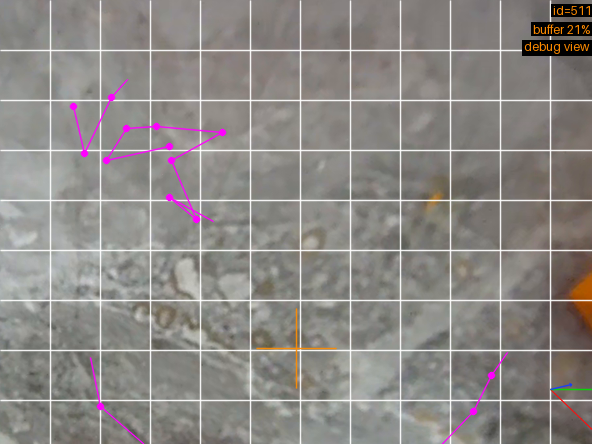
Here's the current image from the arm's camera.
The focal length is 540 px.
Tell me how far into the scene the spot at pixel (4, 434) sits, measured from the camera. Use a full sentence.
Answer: Looking through the camera, the spot at pixel (4, 434) is about 7.2 cm away.
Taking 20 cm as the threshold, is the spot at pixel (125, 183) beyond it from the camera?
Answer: No
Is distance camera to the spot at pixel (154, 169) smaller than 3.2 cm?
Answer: No
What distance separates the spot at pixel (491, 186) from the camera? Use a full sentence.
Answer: The spot at pixel (491, 186) is at a depth of 9.2 cm.
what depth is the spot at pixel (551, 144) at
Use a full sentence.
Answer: Relative to the camera, the spot at pixel (551, 144) sits at a depth of 9.4 cm.
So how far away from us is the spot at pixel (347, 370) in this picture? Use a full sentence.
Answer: Along the camera's viewing axis, the spot at pixel (347, 370) is 8.9 cm out.
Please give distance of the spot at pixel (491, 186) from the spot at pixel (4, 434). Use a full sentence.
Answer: A string stretched from the spot at pixel (491, 186) to the spot at pixel (4, 434) would measure 7.9 cm.
